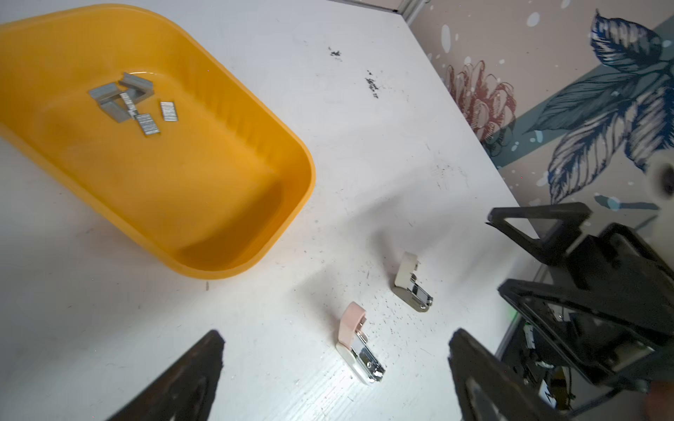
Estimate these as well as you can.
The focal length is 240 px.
(1) Lateral offset, tool tip to the yellow plastic tray at (x=204, y=189)?
Solution: left 5.4 inches
(2) How far should the end effector advance along its axis to be level with the yellow plastic tray at (x=204, y=189)?
Solution: 7.0 inches
